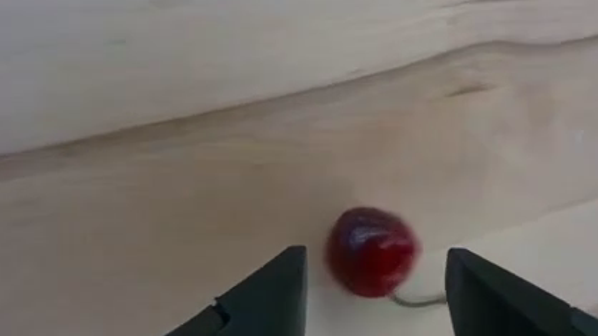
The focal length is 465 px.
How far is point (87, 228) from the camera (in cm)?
10.3
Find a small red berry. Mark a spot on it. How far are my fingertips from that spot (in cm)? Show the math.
Where the fingertips would meet: pixel (378, 267), depth: about 11.0 cm
Small red berry: pixel (374, 252), depth: about 11.0 cm
Forward = object depth - fingertip depth = 11.0 - 11.0 = 0.0 cm
Right of the fingertips: about -0.1 cm
Down from the fingertips: about -0.3 cm
Total distance = sqrt(forward^2 + right^2 + down^2) = sqrt(0.0^2 + (-0.1)^2 + (-0.3)^2) = 0.3 cm
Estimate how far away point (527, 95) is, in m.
0.144
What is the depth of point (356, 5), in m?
0.119
